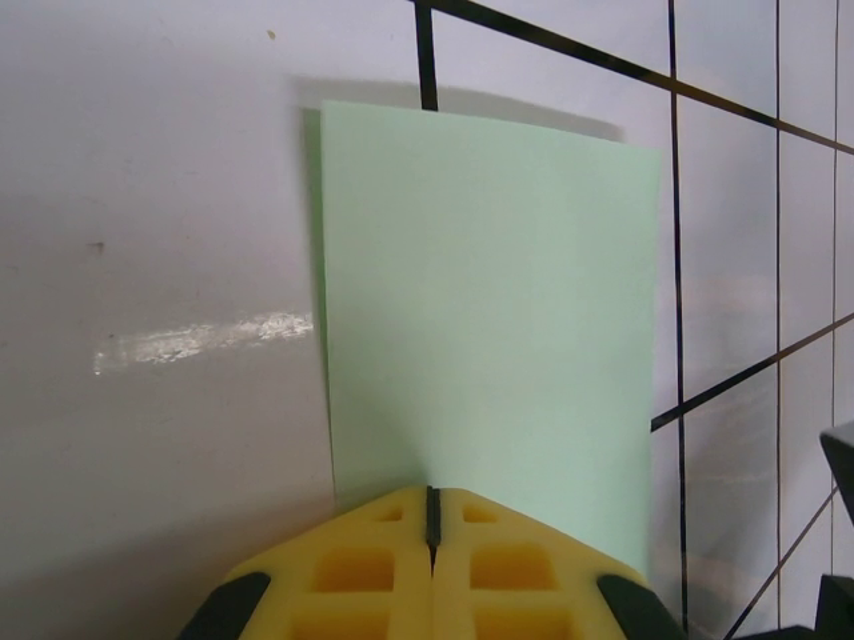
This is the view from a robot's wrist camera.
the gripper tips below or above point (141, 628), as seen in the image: Above
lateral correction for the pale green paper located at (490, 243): Right
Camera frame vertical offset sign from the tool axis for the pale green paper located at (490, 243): Up
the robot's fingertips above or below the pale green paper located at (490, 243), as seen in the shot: Below
